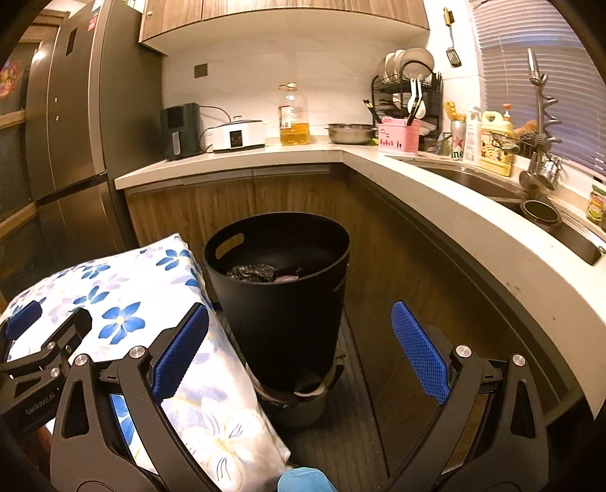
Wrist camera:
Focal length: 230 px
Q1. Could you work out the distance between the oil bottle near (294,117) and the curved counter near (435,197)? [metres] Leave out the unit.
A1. 0.972

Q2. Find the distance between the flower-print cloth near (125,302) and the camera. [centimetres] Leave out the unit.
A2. 31.1

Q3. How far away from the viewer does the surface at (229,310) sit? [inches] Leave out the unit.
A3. 11.8

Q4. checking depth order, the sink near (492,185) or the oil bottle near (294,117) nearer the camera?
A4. sink

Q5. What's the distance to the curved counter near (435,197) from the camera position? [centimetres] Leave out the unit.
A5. 27.2

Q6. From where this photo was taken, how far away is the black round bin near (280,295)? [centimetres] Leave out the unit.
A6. 25.9

